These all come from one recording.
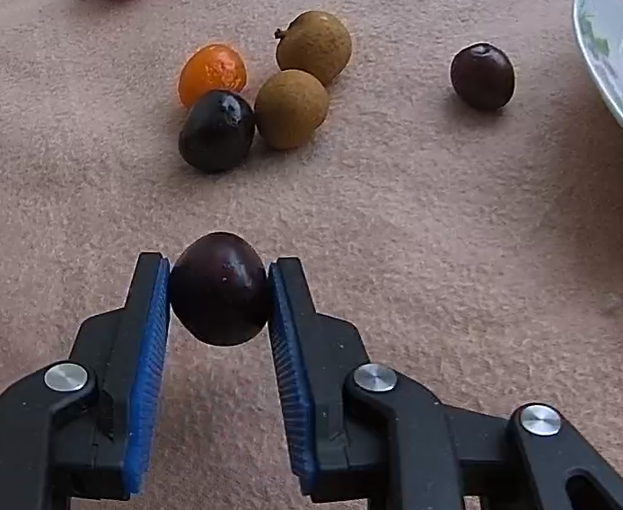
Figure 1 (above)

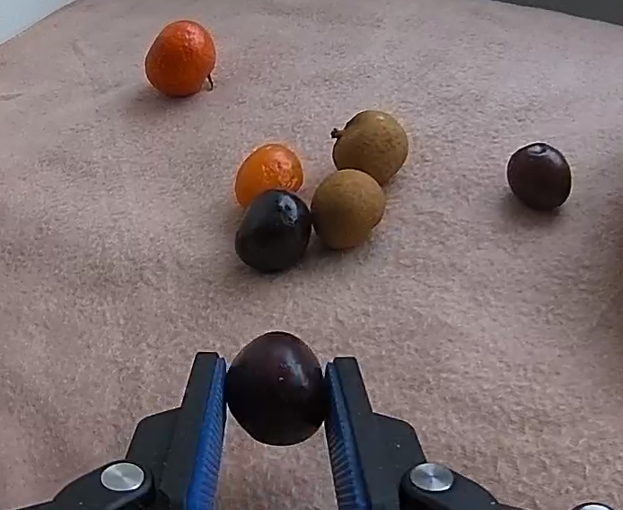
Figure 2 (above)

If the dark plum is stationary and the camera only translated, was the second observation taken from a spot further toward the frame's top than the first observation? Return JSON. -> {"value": "yes"}
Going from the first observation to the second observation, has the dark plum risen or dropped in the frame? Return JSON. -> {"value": "dropped"}
